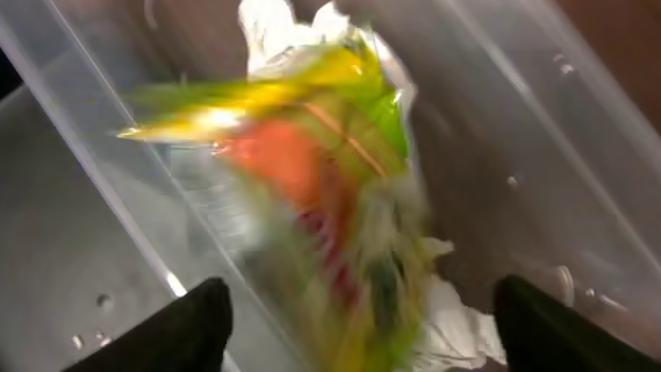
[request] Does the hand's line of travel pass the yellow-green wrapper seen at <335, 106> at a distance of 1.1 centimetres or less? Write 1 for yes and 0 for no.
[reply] 0
